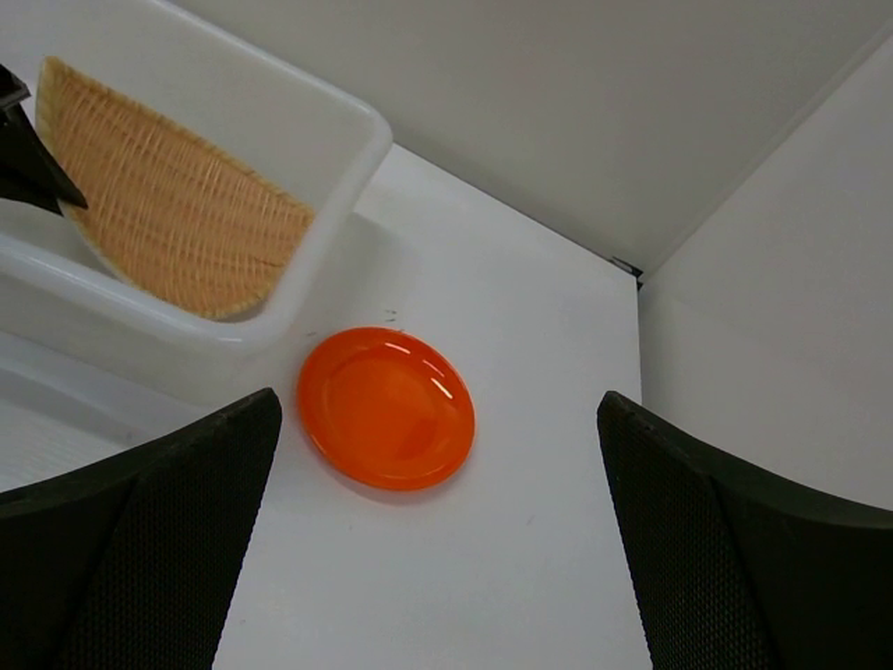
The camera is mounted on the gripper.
For the longest reach from an image edge to the woven dish at x=184, y=222, should the arm enter from the left or right edge? Answer: Right
Starting from the middle of the photo, should the arm slide left or right to avoid the woven dish at x=184, y=222? Answer: Right
